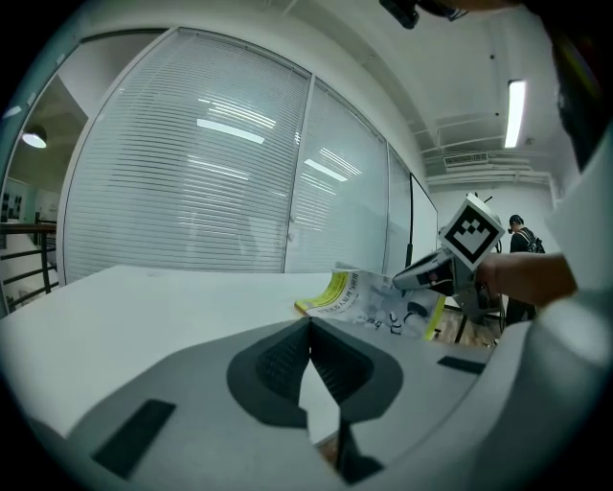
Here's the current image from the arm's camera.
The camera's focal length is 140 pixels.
Operator: Distance between the spot at <199, 307> and the book at <370, 299> please
Robot: Approximately 352 mm.
Operator: Please report how much more distance separates the camera from the spot at <361, 161> than from the book at <370, 299>.
Robot: by 782 mm
Operator: From the camera's point of view, is the spot at <269, 306> or the spot at <383, 191> farther away?
Robot: the spot at <383, 191>
Operator: i need the depth for the spot at <199, 307>
Robot: The camera is 242 mm from the spot at <199, 307>.
Operator: Is the spot at <215, 275> further away from the camera than the spot at <223, 220>? (Y/N)
Robot: N
Operator: Please report the distance between the lens and the spot at <231, 270>.
Robot: Estimated at 574 mm.
